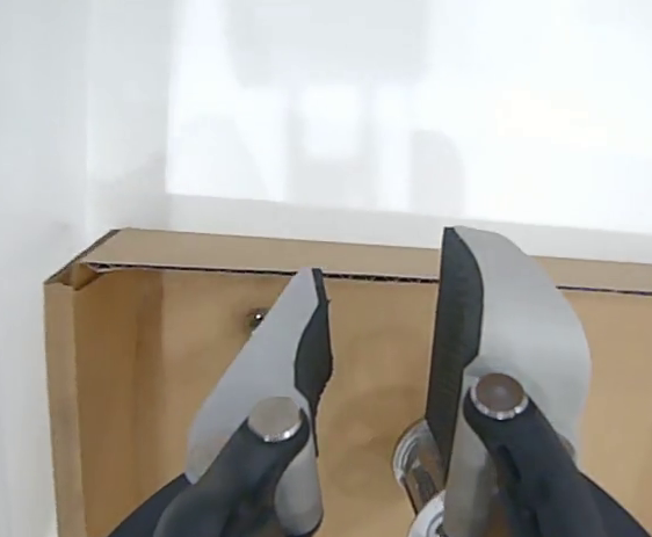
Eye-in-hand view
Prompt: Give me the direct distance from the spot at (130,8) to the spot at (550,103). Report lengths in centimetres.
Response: 15.5 centimeters

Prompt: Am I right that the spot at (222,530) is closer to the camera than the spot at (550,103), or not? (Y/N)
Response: Y

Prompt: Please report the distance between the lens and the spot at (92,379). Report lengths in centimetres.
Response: 16.9 centimeters

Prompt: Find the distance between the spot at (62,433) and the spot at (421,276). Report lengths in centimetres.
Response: 10.8 centimeters

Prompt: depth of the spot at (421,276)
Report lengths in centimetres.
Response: 17.5 centimeters

